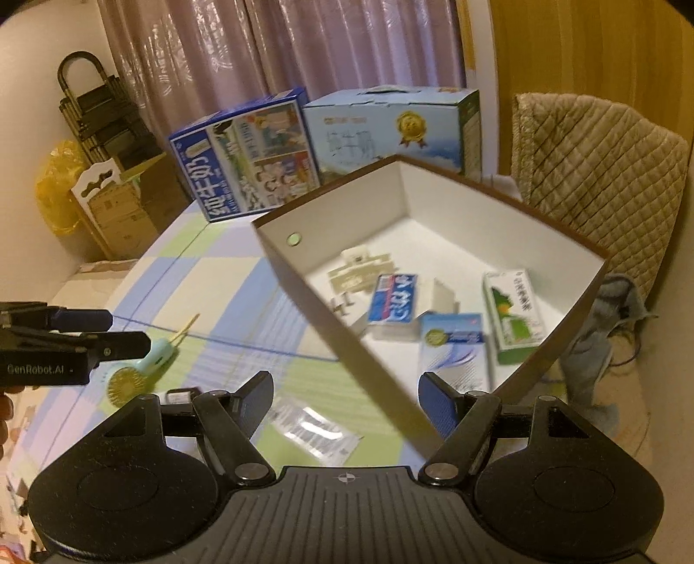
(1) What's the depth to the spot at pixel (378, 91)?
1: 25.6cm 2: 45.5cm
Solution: 2
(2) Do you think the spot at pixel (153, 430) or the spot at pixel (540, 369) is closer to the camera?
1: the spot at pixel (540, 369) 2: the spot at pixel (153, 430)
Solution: 2
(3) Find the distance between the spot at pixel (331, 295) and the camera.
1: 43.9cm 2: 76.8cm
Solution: 1
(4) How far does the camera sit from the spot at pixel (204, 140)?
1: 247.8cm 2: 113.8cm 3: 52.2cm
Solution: 3
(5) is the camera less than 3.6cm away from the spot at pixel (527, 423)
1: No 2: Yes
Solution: 1
